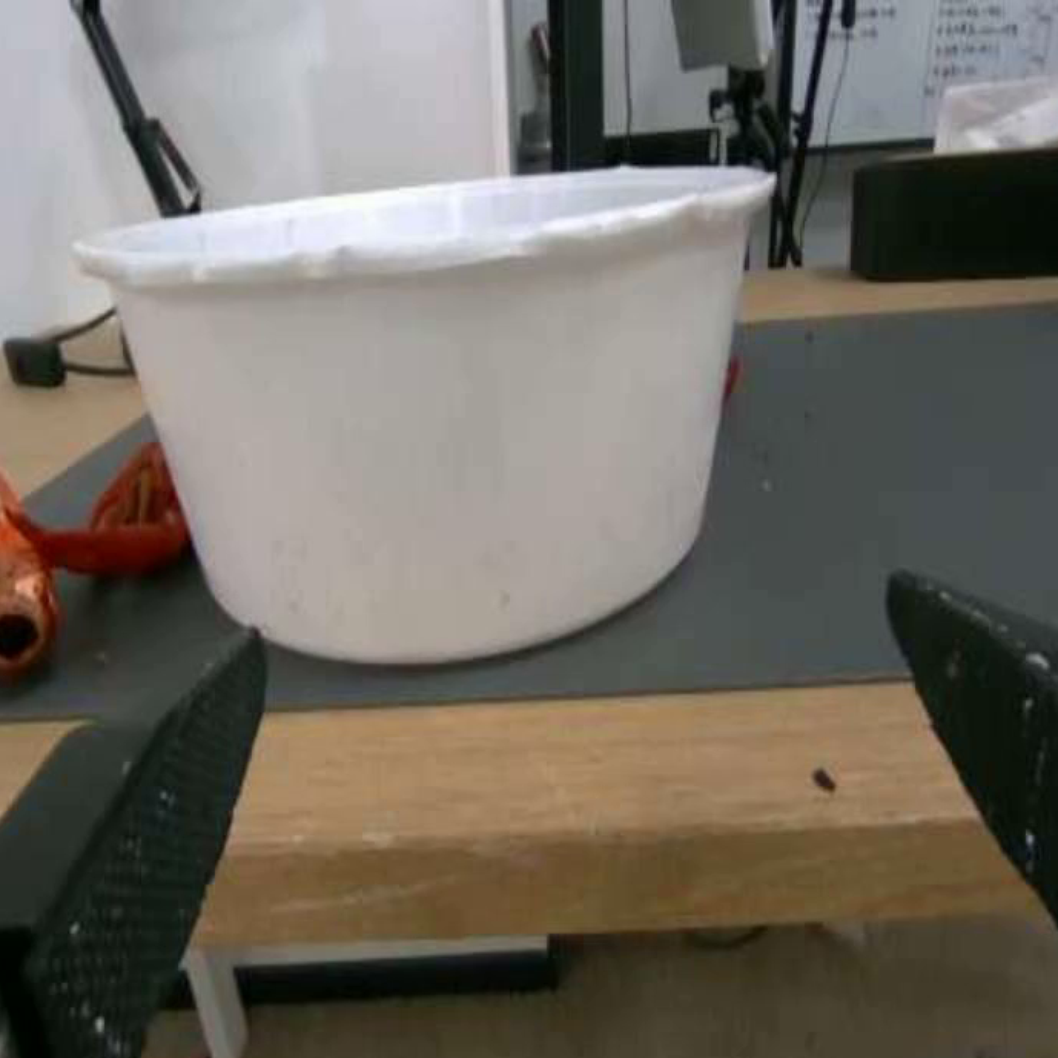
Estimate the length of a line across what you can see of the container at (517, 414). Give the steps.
Physical size ≈ 16.2 cm
Opposite edges: (166, 453), (720, 392)
Size in the image = √((720 - 166)² + (453 - 392)²) = 557 px
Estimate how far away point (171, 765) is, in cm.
9.0
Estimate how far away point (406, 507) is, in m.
0.187
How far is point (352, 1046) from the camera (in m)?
1.009
